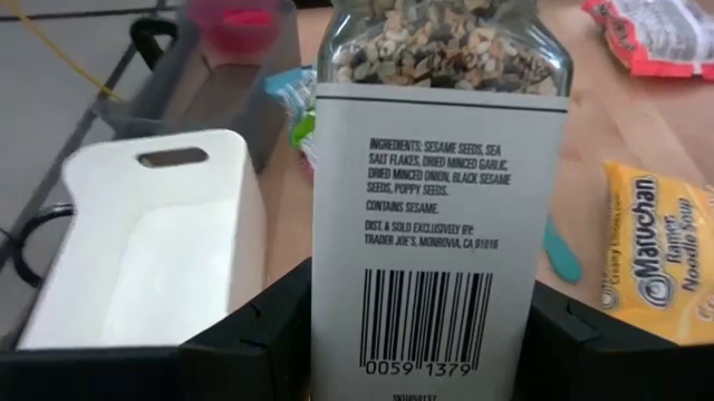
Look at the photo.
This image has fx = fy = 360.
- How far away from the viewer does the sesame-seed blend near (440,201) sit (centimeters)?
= 6.3
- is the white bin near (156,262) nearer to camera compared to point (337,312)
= no
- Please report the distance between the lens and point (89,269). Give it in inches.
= 10.7
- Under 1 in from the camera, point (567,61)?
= no
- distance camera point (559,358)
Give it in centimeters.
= 6.3
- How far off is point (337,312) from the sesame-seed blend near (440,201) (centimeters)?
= 2.8
